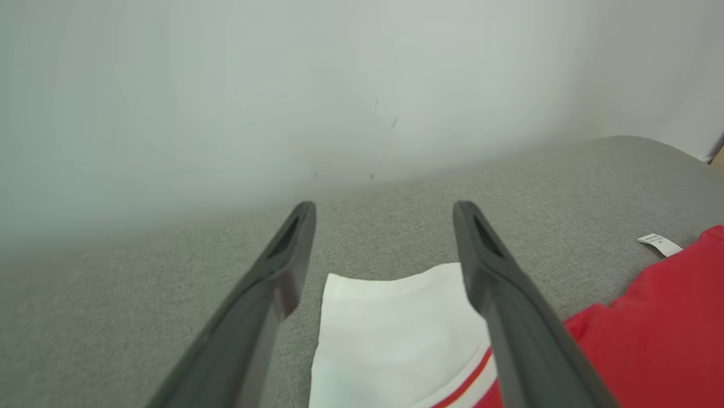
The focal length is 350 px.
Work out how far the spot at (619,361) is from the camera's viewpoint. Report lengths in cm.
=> approximately 20 centimeters
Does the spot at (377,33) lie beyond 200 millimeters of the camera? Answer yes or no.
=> yes
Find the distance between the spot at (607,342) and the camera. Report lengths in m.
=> approximately 0.22 meters
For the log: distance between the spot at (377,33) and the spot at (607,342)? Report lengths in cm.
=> approximately 38 centimeters
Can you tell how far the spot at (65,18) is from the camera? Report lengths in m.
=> approximately 0.28 meters
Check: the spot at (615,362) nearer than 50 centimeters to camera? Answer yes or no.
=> yes
